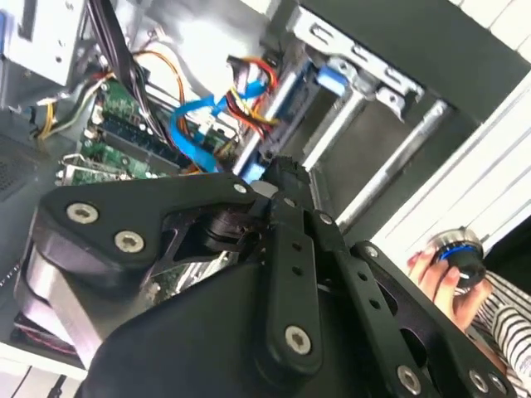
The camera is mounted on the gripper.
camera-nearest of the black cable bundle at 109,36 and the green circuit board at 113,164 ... The black cable bundle.
